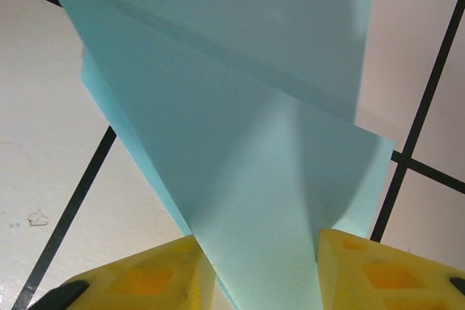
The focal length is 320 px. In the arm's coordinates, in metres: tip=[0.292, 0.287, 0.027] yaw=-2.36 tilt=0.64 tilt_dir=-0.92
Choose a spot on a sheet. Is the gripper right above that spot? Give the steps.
Sheet: pixel (243, 95)
Going straight down, the gripper lands at: (262, 243)
Gap right in the picture ≈ -0.006 m
Gap up in the picture ≈ 0.049 m
Picture right, in the arm's axes = (cos(yaw), sin(yaw)) = (cos(-2.36), sin(-2.36)) = (-0.710, -0.704)
Picture up, in the arm's axes = (-sin(yaw), cos(yaw)) = (0.704, -0.710)
Move = gap right × picture right + gap up × picture up = -0.006 × (-0.710, -0.704) + 0.049 × (0.704, -0.710) = (0.039, -0.031) m
Goal = tip + move = (0.292, 0.287) + (0.039, -0.031) = (0.331, 0.256) m
Distance to move = √(0.039² + (-0.031)²) = 0.050 m
Lined up (within 0.02 m)? 0.050 ≥ 0.02, so no
